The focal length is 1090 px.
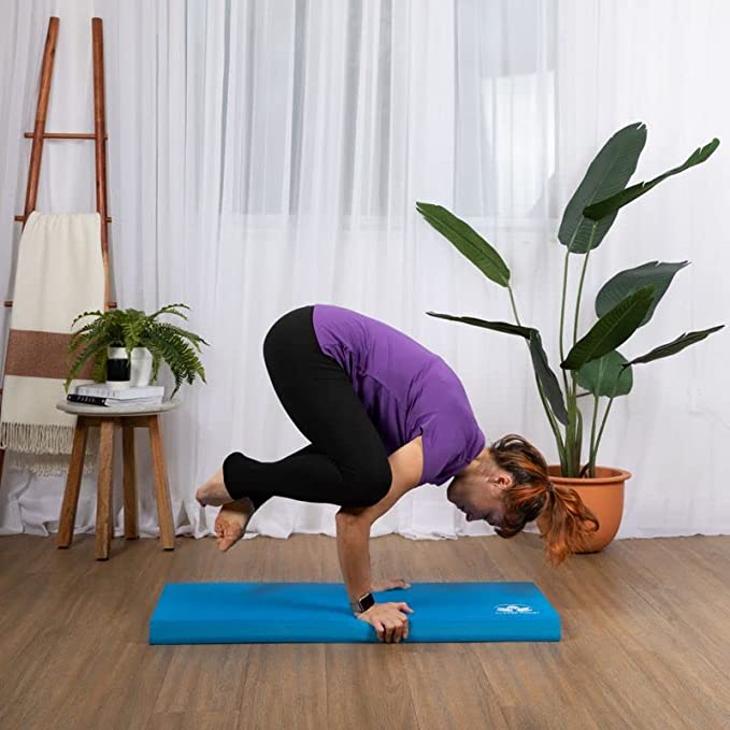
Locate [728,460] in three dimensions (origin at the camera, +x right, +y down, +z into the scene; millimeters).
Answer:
(1338, 352, 4016)

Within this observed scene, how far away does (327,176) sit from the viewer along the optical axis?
3842 millimetres

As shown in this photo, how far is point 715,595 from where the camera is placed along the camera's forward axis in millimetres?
3125

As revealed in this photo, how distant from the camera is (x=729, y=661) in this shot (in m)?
2.54

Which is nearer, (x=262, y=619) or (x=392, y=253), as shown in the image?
(x=262, y=619)

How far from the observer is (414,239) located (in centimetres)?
387

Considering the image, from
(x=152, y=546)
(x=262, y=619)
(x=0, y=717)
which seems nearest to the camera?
(x=0, y=717)

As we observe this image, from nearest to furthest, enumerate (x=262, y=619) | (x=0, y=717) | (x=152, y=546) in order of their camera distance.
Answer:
(x=0, y=717) < (x=262, y=619) < (x=152, y=546)

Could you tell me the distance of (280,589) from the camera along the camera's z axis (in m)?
2.89

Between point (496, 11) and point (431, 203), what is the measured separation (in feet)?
2.36

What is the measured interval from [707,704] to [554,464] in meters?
1.67

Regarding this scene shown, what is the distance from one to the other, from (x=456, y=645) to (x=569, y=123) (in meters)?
2.05

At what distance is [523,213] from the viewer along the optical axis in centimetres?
392

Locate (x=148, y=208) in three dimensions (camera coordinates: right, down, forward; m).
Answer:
(-0.76, -0.55, 3.81)

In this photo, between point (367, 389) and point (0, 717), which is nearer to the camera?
point (0, 717)

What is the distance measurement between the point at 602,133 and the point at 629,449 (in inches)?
45.1

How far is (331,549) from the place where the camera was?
3.63 meters

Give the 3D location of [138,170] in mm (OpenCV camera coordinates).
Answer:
(-796, -682, 3824)

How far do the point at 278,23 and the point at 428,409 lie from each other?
177cm

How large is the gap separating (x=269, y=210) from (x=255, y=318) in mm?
387

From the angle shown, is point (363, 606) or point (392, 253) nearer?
point (363, 606)

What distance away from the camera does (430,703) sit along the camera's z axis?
2.25 m

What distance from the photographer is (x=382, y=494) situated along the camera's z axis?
262 cm
